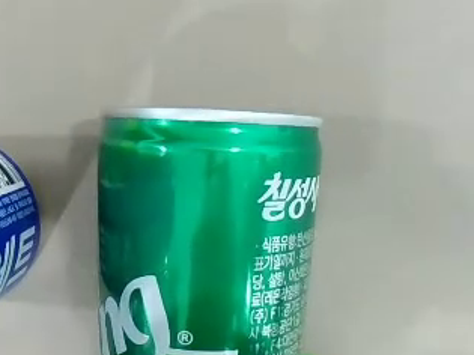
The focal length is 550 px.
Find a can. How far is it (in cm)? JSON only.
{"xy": [206, 191], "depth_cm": 10.3}
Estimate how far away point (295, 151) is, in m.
0.11
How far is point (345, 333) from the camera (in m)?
0.16
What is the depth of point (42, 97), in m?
0.15
